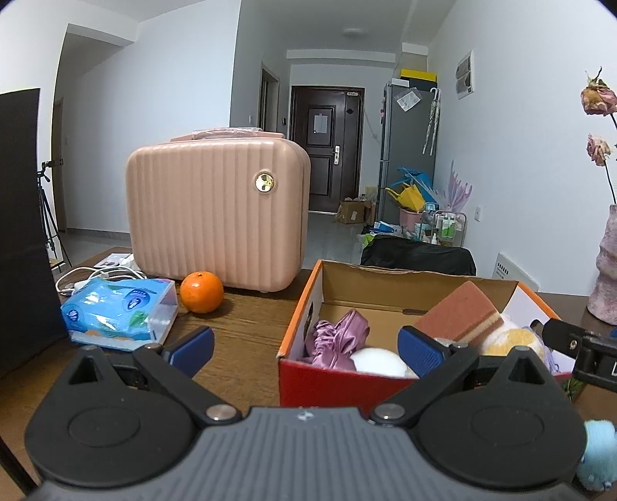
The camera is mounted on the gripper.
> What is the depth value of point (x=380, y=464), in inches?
approximately 1.7 in
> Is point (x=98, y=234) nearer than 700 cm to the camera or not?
yes
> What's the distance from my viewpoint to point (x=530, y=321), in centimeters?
approximately 31.0 cm
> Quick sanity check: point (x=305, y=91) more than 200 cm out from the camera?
yes
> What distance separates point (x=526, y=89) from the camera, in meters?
approximately 0.885 m
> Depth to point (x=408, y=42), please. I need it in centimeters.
approximately 265.6 cm
